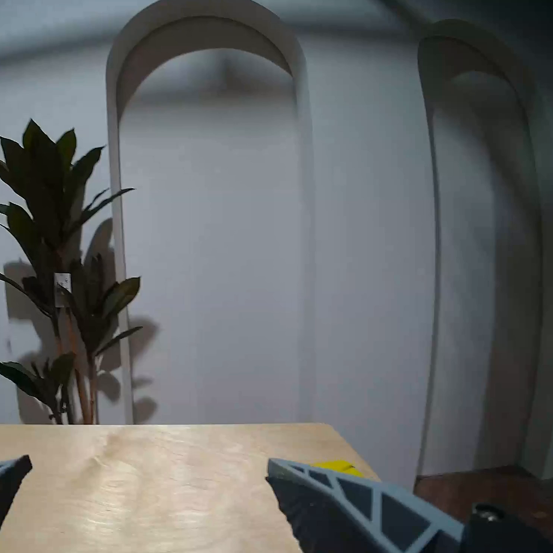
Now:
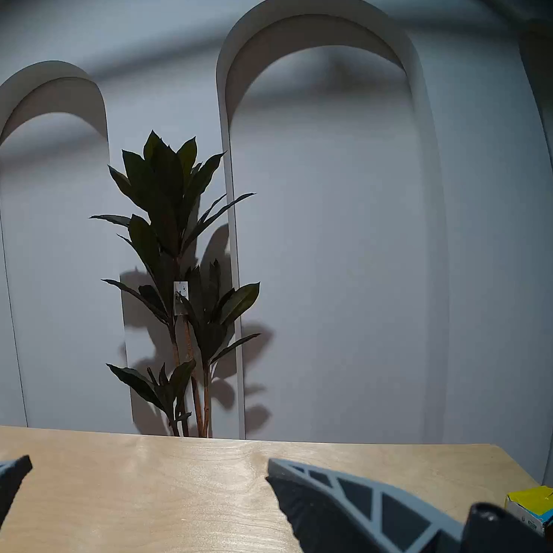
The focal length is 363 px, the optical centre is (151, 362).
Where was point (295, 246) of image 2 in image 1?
[178, 243]
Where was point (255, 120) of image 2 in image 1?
[144, 117]
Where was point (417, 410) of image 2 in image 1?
[291, 398]
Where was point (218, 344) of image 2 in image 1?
[101, 336]
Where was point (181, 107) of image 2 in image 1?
[69, 99]
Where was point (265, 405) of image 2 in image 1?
[152, 397]
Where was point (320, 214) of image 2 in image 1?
[202, 213]
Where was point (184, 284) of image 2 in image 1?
[66, 276]
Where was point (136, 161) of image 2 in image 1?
[14, 148]
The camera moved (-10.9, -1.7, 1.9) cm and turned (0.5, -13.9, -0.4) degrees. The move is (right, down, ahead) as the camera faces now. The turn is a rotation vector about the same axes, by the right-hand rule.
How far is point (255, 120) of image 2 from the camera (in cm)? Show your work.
Match in image 1: (144, 117)
Lens distortion: too large to triangulate
Estimated depth ≈ 146.4 cm
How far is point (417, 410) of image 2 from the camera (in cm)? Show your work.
Match in image 1: (291, 398)
Lens distortion: too large to triangulate
Estimated depth ≈ 144.1 cm
